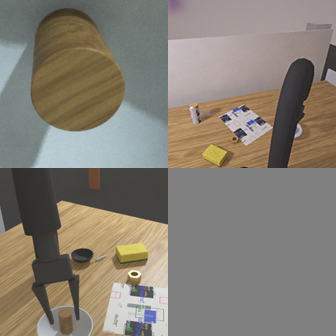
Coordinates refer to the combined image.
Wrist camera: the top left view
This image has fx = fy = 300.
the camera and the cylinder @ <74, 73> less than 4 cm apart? no
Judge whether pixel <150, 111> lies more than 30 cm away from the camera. no
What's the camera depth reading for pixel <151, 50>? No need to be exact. 16 cm
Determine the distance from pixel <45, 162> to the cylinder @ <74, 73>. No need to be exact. 10 cm
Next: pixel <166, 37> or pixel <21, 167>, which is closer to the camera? pixel <166, 37>
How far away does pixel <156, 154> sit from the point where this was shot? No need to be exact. 17 cm
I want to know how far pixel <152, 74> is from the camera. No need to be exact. 17 cm
